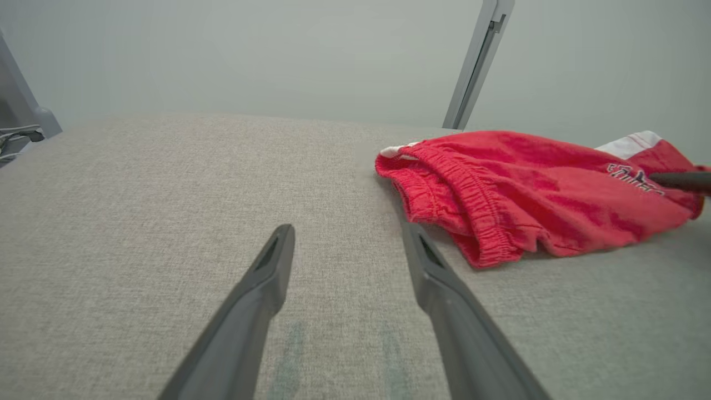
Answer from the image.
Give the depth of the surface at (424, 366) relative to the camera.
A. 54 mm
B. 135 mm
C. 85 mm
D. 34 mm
B
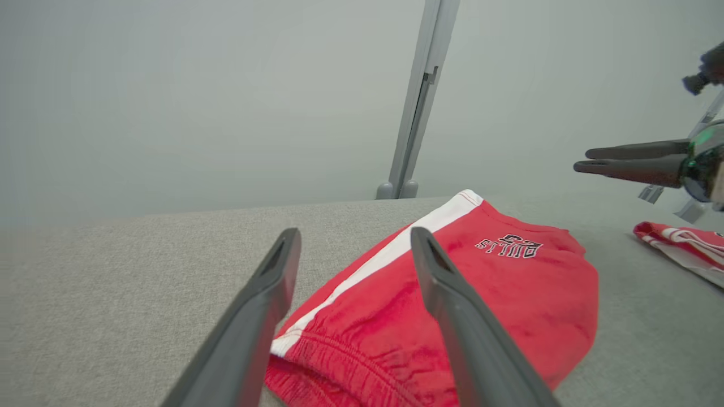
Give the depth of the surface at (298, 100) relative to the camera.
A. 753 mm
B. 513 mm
B
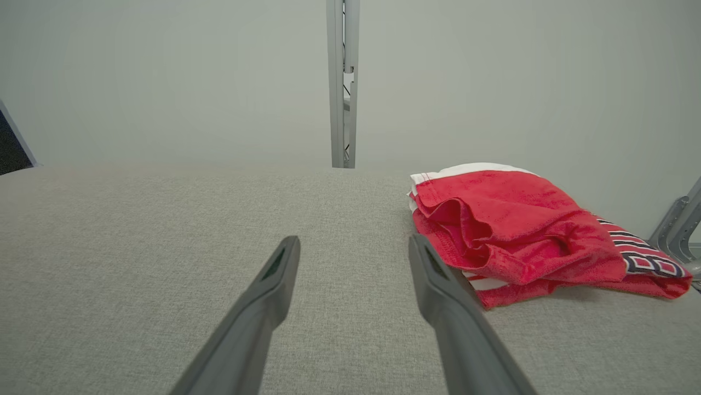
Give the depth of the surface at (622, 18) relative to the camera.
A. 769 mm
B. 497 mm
B
